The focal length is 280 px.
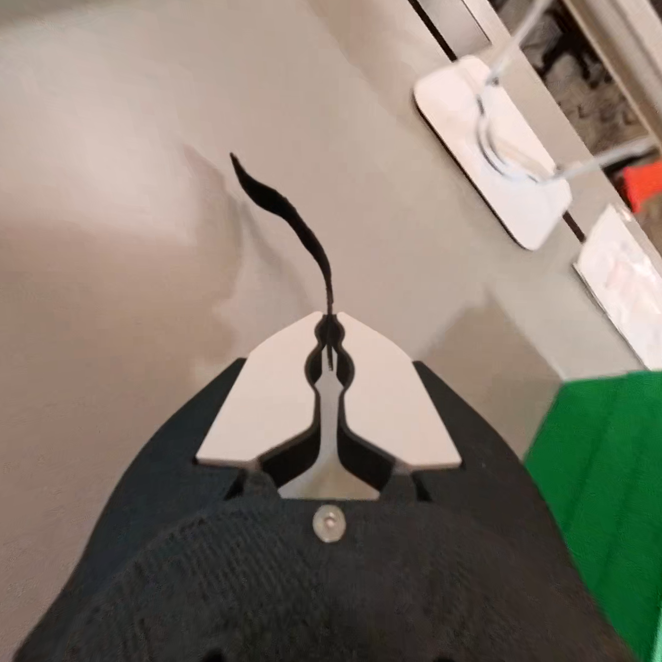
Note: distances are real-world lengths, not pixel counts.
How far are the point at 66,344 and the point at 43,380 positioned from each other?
0.019 metres

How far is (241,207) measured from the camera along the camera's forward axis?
197 millimetres

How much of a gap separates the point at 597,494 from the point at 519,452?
66 mm

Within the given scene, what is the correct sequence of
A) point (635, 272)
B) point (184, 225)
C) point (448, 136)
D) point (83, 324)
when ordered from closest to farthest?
1. point (83, 324)
2. point (184, 225)
3. point (448, 136)
4. point (635, 272)

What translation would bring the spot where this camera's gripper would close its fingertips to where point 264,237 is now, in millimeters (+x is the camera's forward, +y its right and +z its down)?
(54, -47, -60)

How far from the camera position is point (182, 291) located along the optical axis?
17.1 centimetres

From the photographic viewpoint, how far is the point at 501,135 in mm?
324

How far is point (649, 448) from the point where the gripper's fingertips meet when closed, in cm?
23.5

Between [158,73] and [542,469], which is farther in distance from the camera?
[542,469]

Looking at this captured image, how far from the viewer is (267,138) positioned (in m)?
0.217

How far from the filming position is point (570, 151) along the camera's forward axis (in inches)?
15.95

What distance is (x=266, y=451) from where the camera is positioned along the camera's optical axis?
66mm

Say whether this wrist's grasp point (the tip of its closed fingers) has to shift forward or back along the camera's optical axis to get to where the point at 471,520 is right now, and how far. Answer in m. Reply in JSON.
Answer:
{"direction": "back", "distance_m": 0.094}

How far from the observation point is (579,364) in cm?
31.3

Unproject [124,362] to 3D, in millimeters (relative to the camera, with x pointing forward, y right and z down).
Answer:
(153, -114, 18)

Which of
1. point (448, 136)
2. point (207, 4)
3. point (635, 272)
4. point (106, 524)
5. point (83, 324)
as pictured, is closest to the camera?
point (106, 524)

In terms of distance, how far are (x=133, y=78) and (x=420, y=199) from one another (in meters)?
0.237

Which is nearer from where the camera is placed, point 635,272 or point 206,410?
point 206,410

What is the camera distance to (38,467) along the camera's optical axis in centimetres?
13.2

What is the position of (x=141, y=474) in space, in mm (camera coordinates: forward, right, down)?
(61, -42, 32)

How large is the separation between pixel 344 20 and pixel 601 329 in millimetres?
451

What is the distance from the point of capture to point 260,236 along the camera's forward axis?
19.9 centimetres

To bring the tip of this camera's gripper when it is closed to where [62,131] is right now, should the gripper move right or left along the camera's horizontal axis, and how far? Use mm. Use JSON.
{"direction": "left", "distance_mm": 158}

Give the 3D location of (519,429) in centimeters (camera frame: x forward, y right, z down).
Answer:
(25.8, 17.5, 9.1)

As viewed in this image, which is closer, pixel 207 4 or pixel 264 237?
pixel 264 237

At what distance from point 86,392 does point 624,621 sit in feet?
0.952
